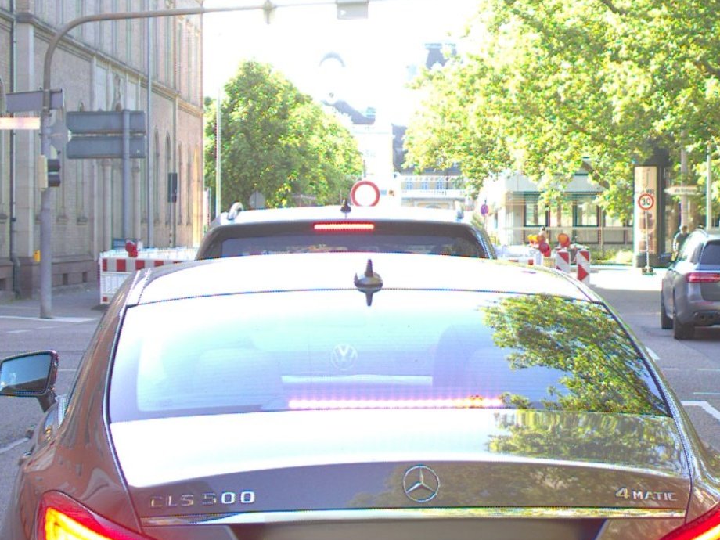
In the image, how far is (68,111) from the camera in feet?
196

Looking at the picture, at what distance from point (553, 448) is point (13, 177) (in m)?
49.0

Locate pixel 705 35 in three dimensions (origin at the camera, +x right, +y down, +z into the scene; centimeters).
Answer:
(868, -585, 6703)

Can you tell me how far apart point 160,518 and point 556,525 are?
2.76ft

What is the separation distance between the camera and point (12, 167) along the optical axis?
5413 centimetres

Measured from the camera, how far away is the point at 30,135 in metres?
56.4

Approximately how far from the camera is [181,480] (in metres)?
5.76

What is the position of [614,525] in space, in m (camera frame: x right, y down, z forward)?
(0.54, 0.54, 5.69)

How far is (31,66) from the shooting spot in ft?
185

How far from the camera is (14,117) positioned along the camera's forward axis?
54.1 meters

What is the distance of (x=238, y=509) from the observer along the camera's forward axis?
5.73 m

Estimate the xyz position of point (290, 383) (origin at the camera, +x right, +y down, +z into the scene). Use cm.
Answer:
(-17, 27, 651)

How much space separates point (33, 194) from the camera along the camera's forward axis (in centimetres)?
5641

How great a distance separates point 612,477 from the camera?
18.9ft
